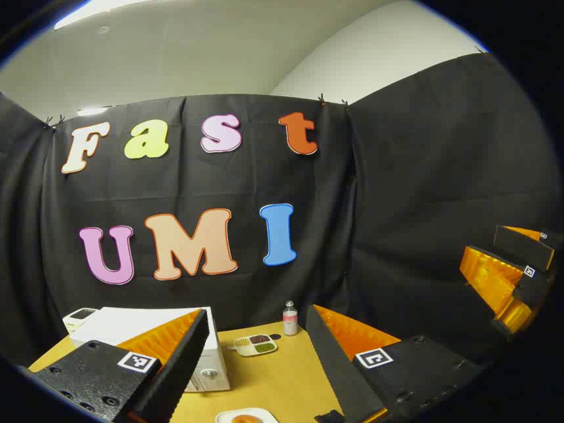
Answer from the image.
**Question:** How far off is pixel (x=127, y=201) from whoever took this picture?
**Answer:** About 27.6 inches

**Question:** How far off is pixel (x=191, y=335) from whoever took this picture?
**Answer:** About 3.7 inches

**Question:** How far off is pixel (x=221, y=181) from whoever took this picture?
**Answer:** About 32.6 inches

**Question:** How far off is pixel (x=99, y=155) from whoever took this picture?
**Answer:** About 26.5 inches

**Question:** How far off is pixel (x=232, y=270) from whoever took this picture?
**Answer:** About 31.2 inches

**Question:** How far off is pixel (x=363, y=240) from whoever took this picture?
**Answer:** About 38.5 inches

**Question:** How far away does pixel (x=223, y=277) sit from the point where this was shot?
**Answer:** About 30.8 inches

